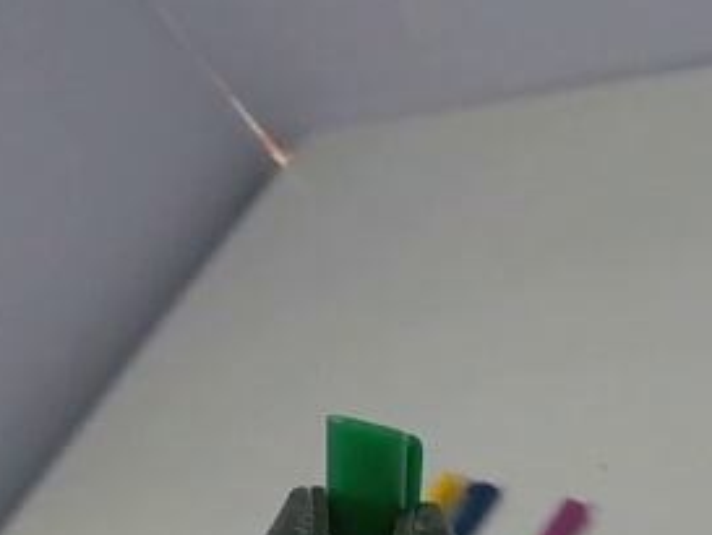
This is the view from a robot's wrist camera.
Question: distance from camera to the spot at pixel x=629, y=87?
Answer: about 0.710m

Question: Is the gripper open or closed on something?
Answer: closed on an object

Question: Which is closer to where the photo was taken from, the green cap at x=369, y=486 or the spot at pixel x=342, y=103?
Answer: the green cap at x=369, y=486

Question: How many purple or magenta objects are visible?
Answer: There is one.

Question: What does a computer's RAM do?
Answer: It temporarily holds the data and programs the computer is currently using.

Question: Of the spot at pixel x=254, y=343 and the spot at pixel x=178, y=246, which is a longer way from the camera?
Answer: the spot at pixel x=178, y=246

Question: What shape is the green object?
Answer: roughly rectangular, with a slanted top

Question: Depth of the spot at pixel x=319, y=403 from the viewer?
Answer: about 0.647m

